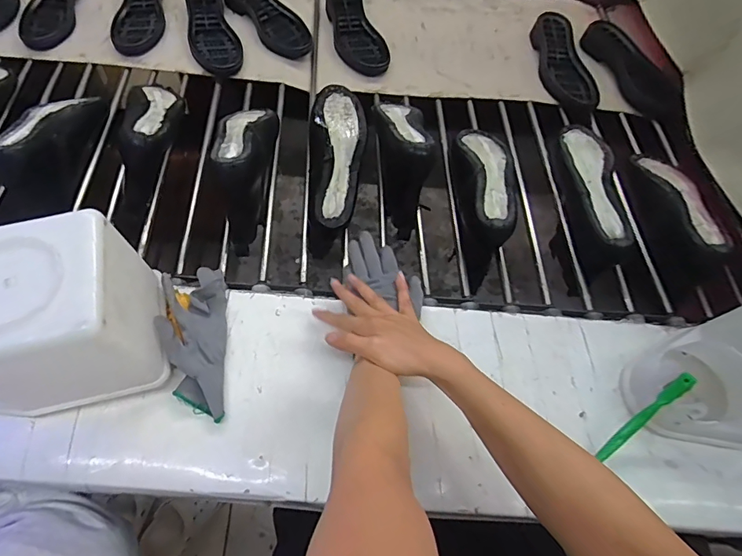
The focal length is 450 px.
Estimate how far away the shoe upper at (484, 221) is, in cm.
68.1
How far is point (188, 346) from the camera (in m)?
0.489
